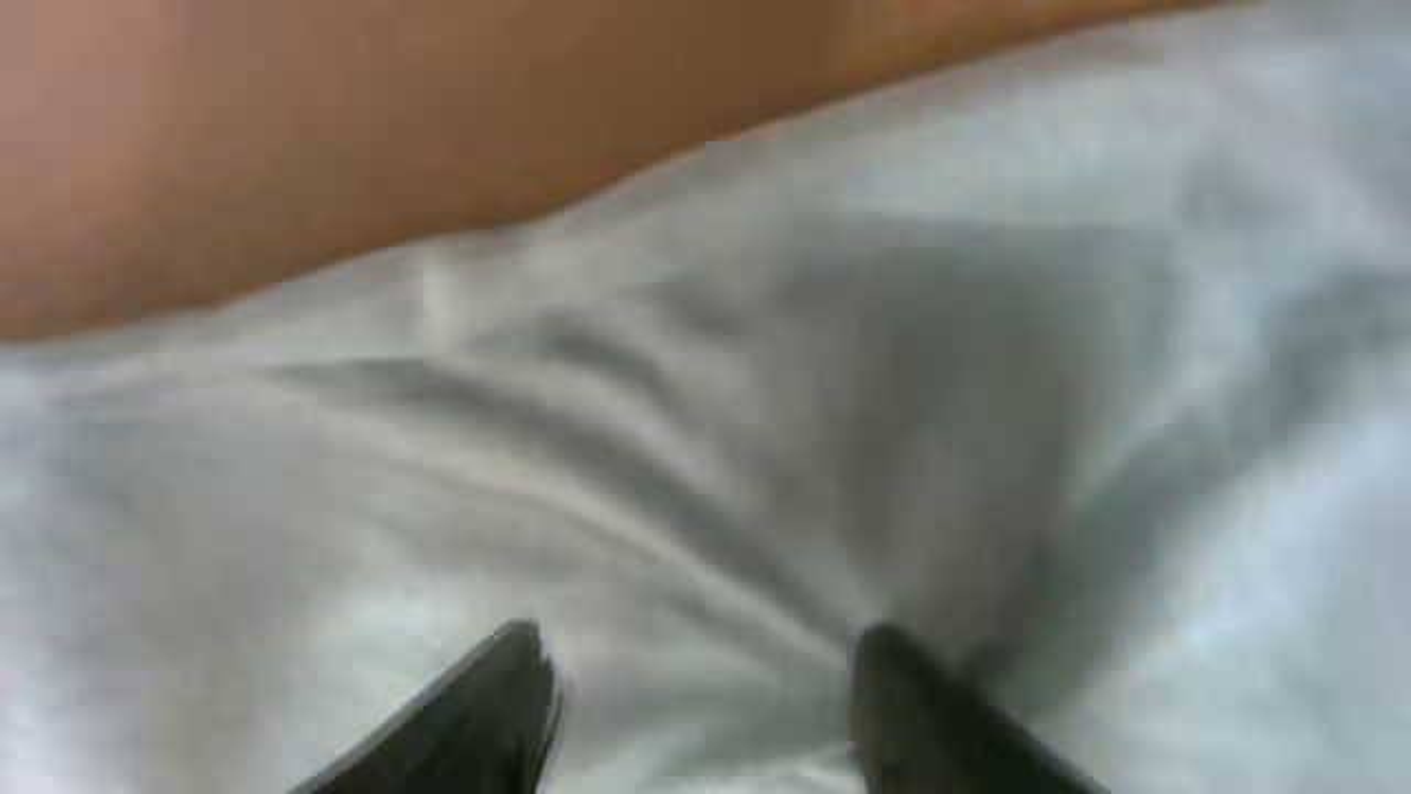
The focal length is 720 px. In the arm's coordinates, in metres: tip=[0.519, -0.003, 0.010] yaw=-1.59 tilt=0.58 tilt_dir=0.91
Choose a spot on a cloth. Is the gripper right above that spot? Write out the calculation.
Cloth: pixel (453, 453)
Where the gripper would land: (752, 610)
Error right in the image ≈ -0.062 m
Error up in the image ≈ 0.019 m
Image right, in the arm's axes = (cos(yaw), sin(yaw)) = (cos(-1.59), sin(-1.59)) = (-0.019, -1.000)
Image up, in the arm's axes = (-sin(yaw), cos(yaw)) = (1.000, -0.019)
Move = error right · image right + error up · image up = -0.062 · (-0.019, -1.000) + 0.019 · (1.000, -0.019) = (0.020, 0.062) m
Target = tip + move = (0.519, -0.003) + (0.020, 0.062) = (0.539, 0.059) m
Distance to move = √(0.020² + 0.062²) = 0.065 m
Lined up (within 0.02 m)? 0.065 ≥ 0.02, so no
